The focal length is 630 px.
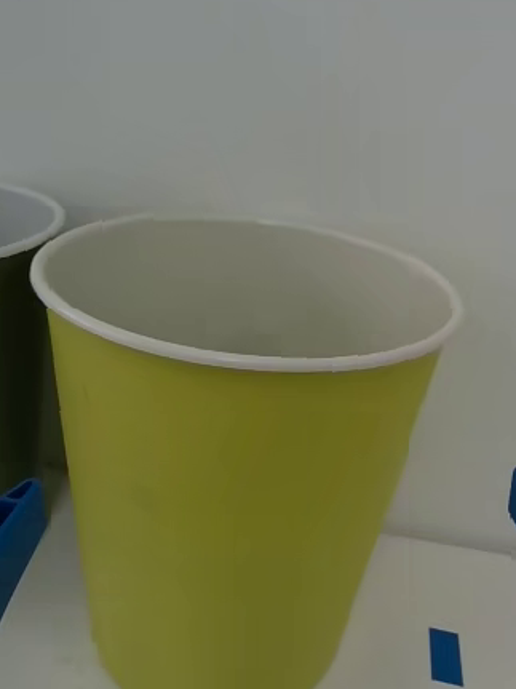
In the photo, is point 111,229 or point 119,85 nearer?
point 111,229

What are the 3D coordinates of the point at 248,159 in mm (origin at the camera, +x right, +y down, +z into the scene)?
(-6, -118, 395)

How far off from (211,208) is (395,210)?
119 millimetres

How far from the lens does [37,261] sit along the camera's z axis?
0.948ft

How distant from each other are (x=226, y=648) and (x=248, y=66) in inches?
12.70

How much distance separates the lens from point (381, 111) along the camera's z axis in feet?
1.213

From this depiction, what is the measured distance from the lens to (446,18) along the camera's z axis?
0.344m

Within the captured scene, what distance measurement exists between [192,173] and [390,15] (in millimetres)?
153

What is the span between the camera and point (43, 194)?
429 millimetres

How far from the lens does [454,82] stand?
35.6 cm

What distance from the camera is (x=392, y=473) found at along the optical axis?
0.305 metres

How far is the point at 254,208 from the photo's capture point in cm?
40.7

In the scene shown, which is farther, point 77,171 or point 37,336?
point 77,171

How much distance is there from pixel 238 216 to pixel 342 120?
0.087 m

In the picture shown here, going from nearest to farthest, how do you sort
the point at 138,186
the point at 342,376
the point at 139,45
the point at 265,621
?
the point at 342,376 < the point at 265,621 < the point at 139,45 < the point at 138,186

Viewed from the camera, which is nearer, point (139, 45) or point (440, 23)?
point (440, 23)

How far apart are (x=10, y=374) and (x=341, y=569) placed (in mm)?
203

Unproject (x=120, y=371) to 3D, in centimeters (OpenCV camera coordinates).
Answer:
(-5.1, 1.0, 23.6)

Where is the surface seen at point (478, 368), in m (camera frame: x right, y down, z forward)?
(0.150, 0.016, 0.424)

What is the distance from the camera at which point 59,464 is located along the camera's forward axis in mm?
518

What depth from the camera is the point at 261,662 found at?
0.321 meters

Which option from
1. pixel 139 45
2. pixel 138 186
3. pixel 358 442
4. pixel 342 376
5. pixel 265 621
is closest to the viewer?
pixel 342 376

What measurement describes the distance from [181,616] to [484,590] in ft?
0.800
